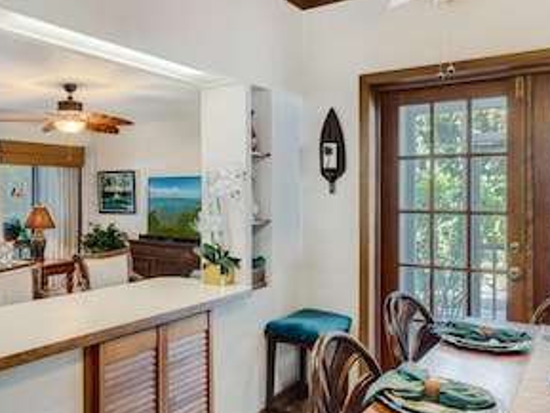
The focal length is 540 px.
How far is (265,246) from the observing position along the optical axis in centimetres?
342

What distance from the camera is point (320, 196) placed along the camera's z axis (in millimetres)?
3784

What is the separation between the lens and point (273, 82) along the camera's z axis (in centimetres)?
346

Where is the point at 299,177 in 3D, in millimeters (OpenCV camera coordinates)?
(143, -181, 3802)

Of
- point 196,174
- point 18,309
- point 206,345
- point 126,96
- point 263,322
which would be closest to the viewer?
point 18,309

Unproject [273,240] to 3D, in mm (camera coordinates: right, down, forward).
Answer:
(-32, 228, 3438)

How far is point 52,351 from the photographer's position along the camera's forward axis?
1712 mm

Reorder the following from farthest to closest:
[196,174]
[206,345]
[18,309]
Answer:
[196,174]
[206,345]
[18,309]

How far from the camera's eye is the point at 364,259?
361 cm

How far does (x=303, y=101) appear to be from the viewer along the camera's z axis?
3.86 meters

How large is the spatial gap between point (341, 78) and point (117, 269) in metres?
1.94

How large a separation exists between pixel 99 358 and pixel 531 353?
65.4 inches

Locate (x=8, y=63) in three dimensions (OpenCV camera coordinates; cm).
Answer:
(-195, -103, 378)

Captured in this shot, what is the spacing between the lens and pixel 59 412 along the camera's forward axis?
1.88 metres

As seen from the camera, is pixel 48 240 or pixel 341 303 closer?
pixel 341 303

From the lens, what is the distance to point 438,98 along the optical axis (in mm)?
3621

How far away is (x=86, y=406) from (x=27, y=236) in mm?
5761

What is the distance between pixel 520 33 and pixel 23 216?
6321mm

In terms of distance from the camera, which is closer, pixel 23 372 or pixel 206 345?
pixel 23 372

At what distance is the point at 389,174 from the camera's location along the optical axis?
12.3 ft

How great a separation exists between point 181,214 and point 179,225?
0.47ft

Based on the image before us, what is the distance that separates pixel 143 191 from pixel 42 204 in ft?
5.45

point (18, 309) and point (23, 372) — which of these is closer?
point (23, 372)
